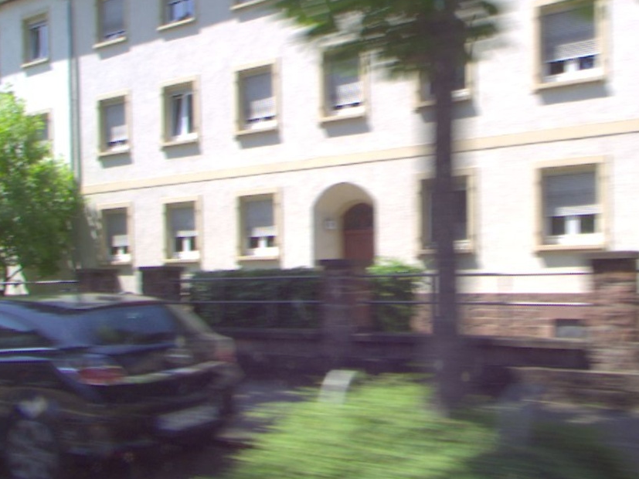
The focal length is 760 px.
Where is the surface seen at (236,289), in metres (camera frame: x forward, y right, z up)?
(11.73, -1.22, -0.74)

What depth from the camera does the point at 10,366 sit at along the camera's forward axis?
5.90 m

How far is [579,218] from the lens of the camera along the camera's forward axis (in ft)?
47.2

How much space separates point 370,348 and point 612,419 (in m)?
3.41

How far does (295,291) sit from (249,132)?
8.91 m

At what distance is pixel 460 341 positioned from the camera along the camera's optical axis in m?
4.45

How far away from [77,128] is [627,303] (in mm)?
19571

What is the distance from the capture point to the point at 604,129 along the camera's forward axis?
537 inches

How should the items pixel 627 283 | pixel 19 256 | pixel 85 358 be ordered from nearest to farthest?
pixel 85 358, pixel 627 283, pixel 19 256

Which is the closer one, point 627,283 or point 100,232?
point 627,283

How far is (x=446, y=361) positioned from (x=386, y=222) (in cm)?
1227

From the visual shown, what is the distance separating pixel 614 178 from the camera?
44.3 ft

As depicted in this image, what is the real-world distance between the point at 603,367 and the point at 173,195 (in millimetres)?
15190

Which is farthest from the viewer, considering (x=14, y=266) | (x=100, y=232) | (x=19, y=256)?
(x=14, y=266)

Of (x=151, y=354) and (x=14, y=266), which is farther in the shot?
(x=14, y=266)

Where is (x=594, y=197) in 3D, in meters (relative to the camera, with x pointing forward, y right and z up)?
(13.89, 5.20, 0.78)

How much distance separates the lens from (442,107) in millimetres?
4510

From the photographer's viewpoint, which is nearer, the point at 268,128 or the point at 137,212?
the point at 268,128

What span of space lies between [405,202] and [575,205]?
3760 mm

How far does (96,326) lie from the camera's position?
5.82 m

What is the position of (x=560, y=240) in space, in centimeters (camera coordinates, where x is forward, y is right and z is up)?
(1428, 467, -1)

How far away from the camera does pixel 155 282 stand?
12.1 m

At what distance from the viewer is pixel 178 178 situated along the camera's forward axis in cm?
2092
